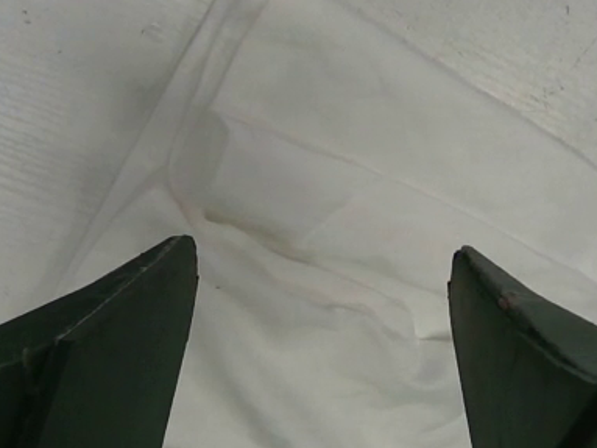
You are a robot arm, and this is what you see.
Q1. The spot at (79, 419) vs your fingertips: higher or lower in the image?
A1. lower

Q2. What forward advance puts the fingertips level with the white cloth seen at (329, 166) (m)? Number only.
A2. 0.091

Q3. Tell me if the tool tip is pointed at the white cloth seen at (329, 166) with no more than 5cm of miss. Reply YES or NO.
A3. NO

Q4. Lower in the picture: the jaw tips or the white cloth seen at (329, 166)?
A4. the jaw tips

